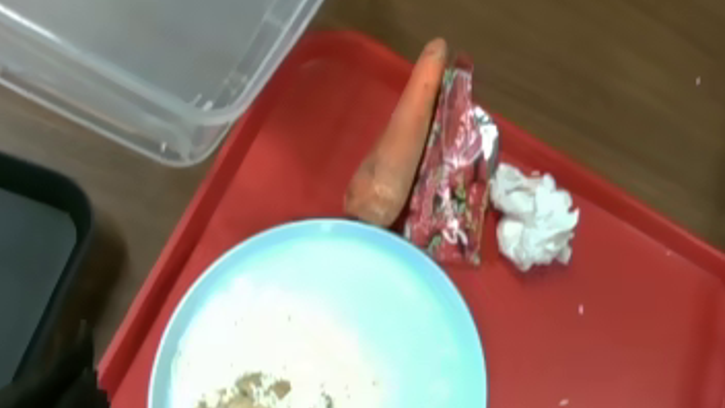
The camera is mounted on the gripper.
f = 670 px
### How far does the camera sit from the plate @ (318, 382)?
Roughly 14.9 in

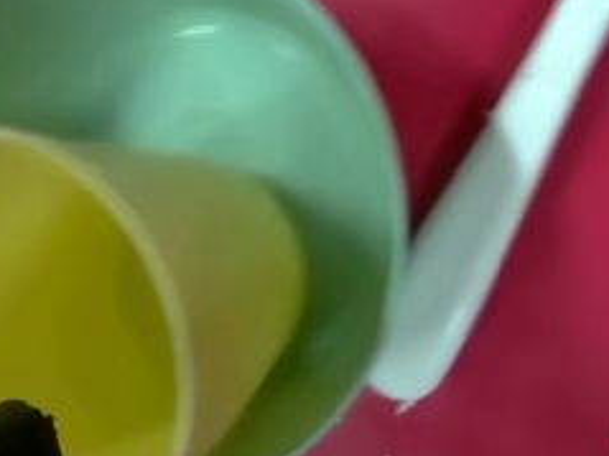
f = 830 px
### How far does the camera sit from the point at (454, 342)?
Roughly 7.6 in

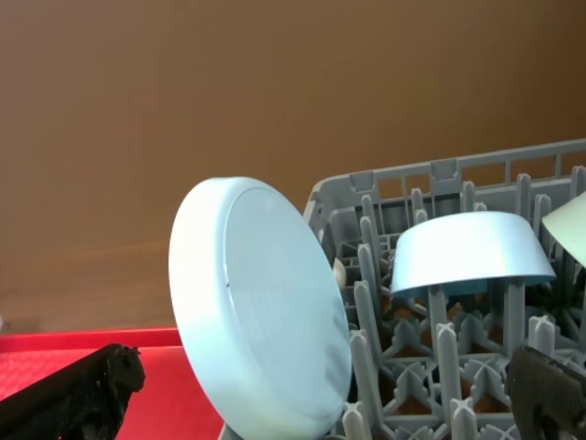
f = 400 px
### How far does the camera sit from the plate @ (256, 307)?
Roughly 8.2 in

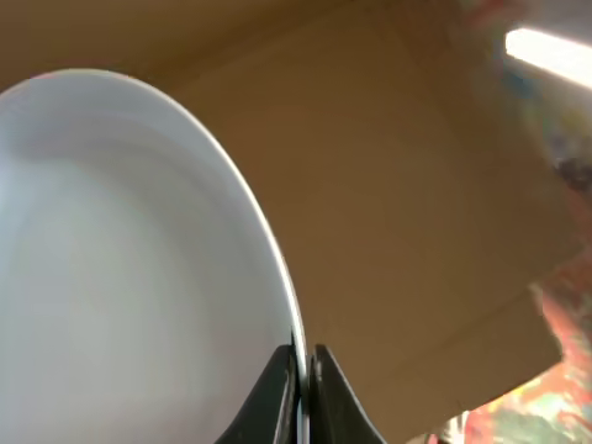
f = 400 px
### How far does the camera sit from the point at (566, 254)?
Roughly 27.0 in

